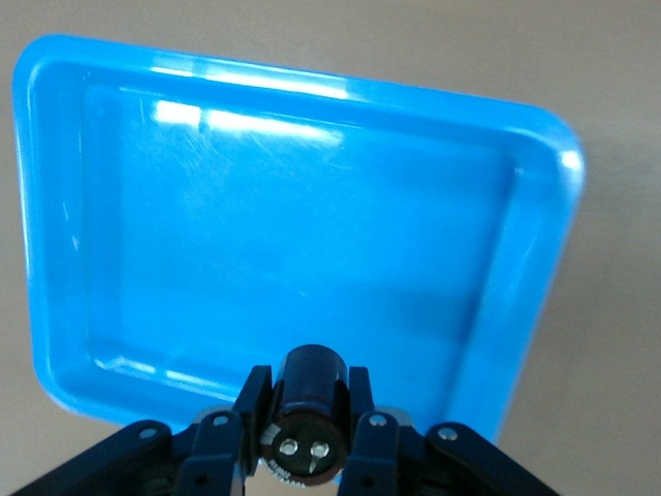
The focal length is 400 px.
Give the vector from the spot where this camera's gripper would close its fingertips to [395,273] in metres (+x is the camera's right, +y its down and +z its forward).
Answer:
(0.051, -0.049, 0.099)

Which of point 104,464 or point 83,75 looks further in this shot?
point 83,75

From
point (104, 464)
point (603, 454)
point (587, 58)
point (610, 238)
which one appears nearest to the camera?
point (104, 464)

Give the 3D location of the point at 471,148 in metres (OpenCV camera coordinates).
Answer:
(0.081, -0.061, 0.235)

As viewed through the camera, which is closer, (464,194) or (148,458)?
(148,458)

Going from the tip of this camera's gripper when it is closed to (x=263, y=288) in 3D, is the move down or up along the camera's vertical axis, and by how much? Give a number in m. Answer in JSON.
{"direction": "up", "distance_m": 0.037}

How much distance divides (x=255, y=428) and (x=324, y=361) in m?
0.04

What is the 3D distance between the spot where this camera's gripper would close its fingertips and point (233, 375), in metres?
0.16

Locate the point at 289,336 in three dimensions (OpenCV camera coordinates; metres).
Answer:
(-0.032, 0.060, 0.288)

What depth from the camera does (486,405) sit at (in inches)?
9.99

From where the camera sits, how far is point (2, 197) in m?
0.29

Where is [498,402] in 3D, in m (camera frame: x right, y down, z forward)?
(0.104, 0.095, 0.252)

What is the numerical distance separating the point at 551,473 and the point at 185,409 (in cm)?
27.5

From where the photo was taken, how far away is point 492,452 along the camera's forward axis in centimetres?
10.2

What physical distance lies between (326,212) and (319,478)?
0.16 metres

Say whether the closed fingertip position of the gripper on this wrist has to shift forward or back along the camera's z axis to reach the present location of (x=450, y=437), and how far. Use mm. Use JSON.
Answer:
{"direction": "back", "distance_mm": 57}

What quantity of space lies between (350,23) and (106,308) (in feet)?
0.87

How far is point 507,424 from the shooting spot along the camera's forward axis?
28.3 cm

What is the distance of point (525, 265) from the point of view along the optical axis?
0.23 metres

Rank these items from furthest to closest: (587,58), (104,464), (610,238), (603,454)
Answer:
1. (603,454)
2. (610,238)
3. (587,58)
4. (104,464)

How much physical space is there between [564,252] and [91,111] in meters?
0.32

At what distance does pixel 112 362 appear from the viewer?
319 mm

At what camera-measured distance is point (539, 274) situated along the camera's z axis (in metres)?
0.23

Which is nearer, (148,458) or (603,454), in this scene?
(148,458)

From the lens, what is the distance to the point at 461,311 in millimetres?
264

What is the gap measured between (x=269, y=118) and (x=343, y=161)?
53 millimetres

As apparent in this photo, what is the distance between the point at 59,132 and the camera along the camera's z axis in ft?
0.84
